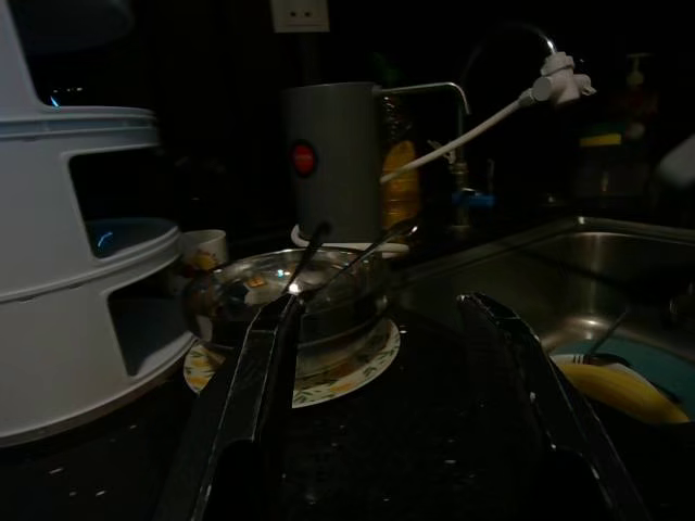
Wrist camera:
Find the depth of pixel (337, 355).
roughly 34 cm
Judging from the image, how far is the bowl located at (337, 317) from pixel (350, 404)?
roughly 6 cm
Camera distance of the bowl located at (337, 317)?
roughly 33 cm
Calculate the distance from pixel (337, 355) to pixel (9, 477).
roughly 23 cm
